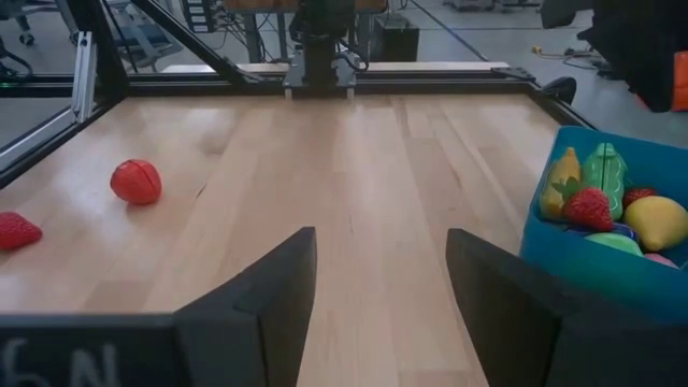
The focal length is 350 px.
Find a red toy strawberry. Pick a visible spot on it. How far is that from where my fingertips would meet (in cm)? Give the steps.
Where the fingertips would meet: pixel (376, 252), depth ≈ 10.9 cm
Red toy strawberry: pixel (586, 211), depth ≈ 28.2 cm
Forward = object depth - fingertip depth = 28.2 - 10.9 = 17.3 cm
Right of the fingertips ≈ 18.9 cm
Down from the fingertips ≈ -0.3 cm
Total distance = √(forward² + right² + down²) = √(17.3² + 18.9² + (-0.3)²) = 25.6 cm
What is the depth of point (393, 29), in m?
2.368
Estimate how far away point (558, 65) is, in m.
3.334
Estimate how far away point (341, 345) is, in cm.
24.0
